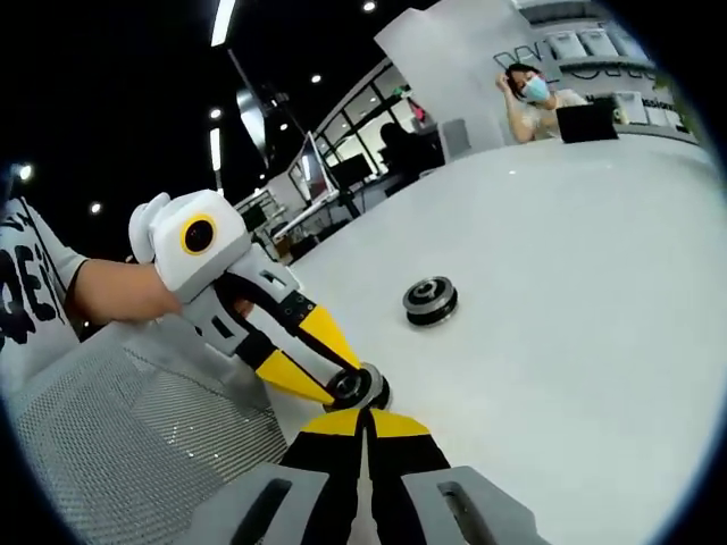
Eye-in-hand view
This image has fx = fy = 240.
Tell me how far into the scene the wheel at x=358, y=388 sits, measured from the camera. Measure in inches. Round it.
~5 in

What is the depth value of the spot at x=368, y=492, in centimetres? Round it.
~9 cm

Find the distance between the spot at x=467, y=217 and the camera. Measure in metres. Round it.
~0.32 m

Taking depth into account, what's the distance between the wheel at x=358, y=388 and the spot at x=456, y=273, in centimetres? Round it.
~15 cm

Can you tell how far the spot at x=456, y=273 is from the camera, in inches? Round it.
~9 in

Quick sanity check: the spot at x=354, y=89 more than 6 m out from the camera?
no

